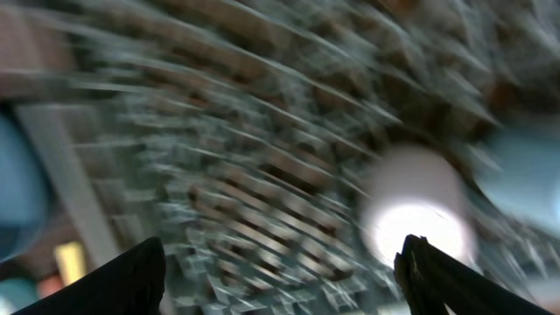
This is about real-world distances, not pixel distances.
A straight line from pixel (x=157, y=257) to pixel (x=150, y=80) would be 10.5 inches long.
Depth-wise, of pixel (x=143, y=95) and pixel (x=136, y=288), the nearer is pixel (x=136, y=288).
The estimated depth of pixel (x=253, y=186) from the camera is 12.2 inches.
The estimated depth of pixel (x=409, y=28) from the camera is 9.8 inches.
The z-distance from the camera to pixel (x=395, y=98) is 10.4 inches.
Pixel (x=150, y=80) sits 12.1 inches from the camera.
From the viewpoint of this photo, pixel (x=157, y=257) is 3.6 inches away.
